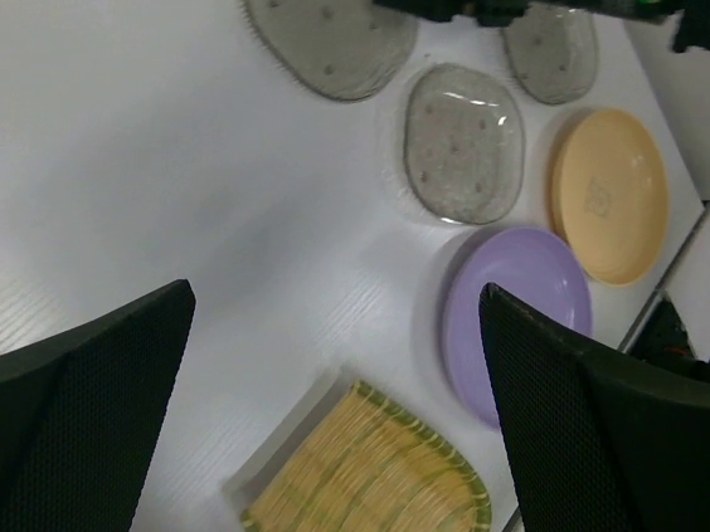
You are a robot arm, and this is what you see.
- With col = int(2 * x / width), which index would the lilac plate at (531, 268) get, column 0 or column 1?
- column 1
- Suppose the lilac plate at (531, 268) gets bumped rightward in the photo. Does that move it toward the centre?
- no
